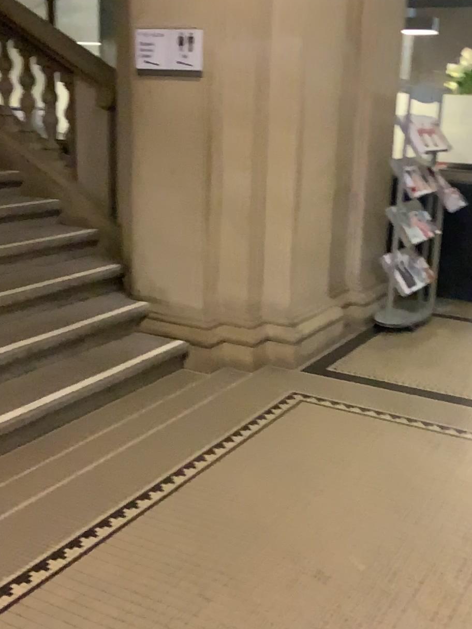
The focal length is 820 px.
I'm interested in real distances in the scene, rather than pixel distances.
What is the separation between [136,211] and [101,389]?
3.65ft

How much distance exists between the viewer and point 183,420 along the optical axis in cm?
386

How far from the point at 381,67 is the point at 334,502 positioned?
2809mm

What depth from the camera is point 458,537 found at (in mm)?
2920

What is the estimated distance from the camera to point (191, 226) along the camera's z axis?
454 centimetres

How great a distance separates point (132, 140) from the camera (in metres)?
4.52

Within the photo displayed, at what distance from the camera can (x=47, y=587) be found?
2535 millimetres

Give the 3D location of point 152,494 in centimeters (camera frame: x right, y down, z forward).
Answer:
(-32, 68, 314)

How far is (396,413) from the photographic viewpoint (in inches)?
160

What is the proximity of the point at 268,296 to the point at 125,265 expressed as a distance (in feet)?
2.89

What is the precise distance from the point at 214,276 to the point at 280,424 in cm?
110

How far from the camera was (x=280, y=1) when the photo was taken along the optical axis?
4.26m

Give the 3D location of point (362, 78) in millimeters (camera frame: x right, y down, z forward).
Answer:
(750, -1402, 4798)

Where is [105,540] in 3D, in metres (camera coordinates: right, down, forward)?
(-0.44, 0.77, 2.80)

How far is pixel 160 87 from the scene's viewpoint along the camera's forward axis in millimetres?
4357

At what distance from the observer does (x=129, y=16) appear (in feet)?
14.2

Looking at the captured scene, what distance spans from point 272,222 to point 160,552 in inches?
89.9
